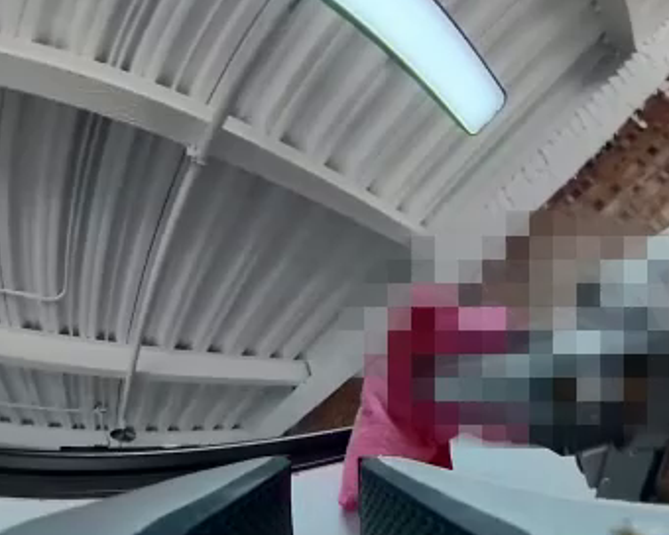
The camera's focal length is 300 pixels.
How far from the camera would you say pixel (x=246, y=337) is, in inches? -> 79 inches
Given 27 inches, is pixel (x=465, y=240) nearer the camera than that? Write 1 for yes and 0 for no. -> 0
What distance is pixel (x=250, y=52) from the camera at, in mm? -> 775 millimetres
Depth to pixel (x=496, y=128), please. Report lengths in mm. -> 1420 millimetres
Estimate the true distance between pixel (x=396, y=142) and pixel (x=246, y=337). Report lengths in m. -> 1.55 metres
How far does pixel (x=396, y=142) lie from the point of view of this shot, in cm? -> 135 centimetres
